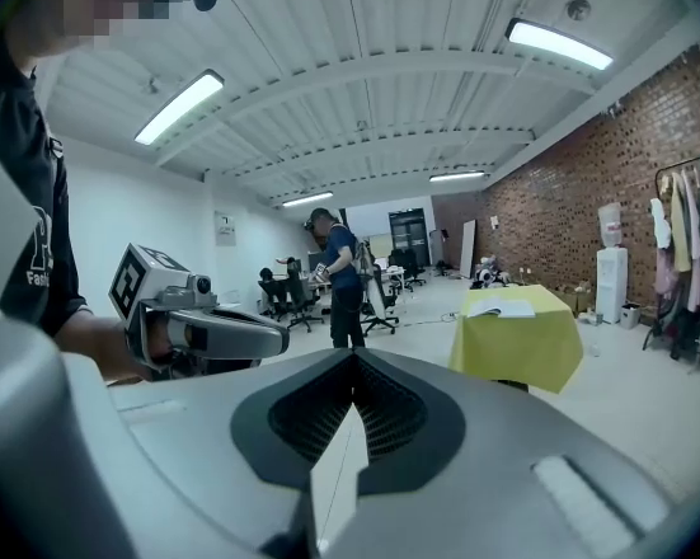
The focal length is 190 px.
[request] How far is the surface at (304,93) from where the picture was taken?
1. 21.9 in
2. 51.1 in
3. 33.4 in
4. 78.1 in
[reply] 2
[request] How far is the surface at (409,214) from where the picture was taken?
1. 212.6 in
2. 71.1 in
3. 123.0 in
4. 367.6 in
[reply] 1
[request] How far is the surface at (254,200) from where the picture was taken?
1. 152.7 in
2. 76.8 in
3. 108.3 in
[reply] 1
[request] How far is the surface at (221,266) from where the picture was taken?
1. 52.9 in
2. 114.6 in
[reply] 2
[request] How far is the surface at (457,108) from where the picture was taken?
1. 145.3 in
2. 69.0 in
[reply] 2
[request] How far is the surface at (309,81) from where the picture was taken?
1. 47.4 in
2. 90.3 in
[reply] 1
